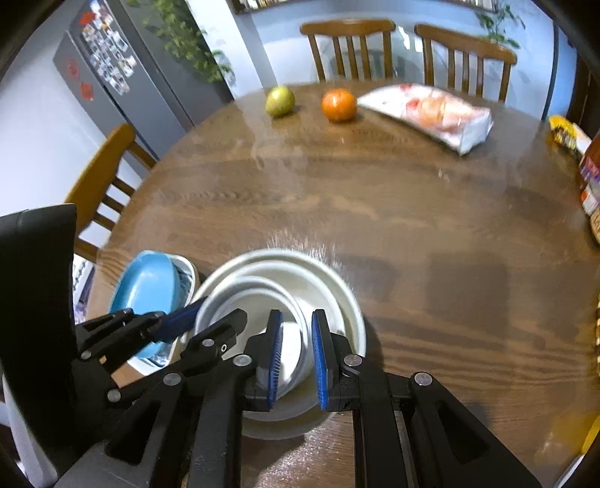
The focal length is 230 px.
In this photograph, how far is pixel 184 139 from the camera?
49.6 cm

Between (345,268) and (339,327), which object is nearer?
(339,327)

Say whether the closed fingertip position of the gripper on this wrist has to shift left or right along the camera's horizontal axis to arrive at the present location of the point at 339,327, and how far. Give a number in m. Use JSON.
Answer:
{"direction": "right", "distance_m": 0.025}

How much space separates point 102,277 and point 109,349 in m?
0.367

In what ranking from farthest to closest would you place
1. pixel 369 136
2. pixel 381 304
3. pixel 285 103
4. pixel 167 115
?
1. pixel 167 115
2. pixel 285 103
3. pixel 369 136
4. pixel 381 304

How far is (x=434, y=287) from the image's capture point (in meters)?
0.190

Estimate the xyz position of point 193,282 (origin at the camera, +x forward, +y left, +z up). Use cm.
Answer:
(23.0, 11.3, -2.8)

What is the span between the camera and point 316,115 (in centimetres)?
37.7

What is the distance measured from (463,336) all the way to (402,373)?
6.6 cm

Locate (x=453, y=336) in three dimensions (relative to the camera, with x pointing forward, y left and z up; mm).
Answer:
(164, -140, -71)

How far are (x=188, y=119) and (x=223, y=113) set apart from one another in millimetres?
740

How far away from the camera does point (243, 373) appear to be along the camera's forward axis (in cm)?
7.2

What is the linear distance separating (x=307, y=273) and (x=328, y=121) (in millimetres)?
323

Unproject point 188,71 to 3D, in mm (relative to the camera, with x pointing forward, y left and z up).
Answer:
(853, 598, 1016)

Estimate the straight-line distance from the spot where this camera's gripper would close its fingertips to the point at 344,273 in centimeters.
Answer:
10.4

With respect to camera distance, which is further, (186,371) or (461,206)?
(461,206)

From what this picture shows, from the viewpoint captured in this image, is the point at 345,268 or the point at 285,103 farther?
the point at 285,103

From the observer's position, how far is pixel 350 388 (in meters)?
0.069

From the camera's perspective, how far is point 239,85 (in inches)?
43.65

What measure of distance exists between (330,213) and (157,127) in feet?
4.307

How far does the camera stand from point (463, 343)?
0.158 m

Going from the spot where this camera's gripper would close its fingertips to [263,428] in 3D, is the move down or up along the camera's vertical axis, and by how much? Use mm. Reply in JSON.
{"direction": "down", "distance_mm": 89}

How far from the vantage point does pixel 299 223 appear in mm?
264

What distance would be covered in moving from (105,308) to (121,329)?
294mm

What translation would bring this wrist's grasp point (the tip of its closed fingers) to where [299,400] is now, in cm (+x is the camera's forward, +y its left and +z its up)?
(0.7, 0.0, -6.2)

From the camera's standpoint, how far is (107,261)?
34.8 cm

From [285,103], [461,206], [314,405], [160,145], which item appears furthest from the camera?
[160,145]
